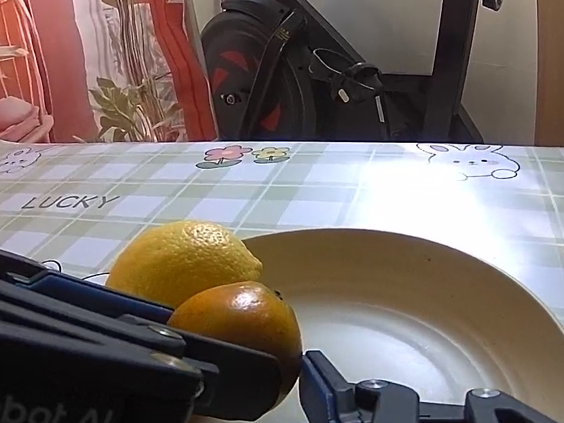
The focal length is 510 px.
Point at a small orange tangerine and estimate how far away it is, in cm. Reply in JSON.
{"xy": [251, 325], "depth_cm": 12.8}
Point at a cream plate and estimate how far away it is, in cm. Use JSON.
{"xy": [537, 305], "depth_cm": 15.9}
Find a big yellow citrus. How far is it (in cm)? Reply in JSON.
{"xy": [183, 257], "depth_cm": 18.3}
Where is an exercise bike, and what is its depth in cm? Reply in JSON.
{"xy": [334, 60], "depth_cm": 84.8}
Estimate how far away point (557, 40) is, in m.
0.397
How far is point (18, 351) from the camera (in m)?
0.063
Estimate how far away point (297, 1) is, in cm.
102.5
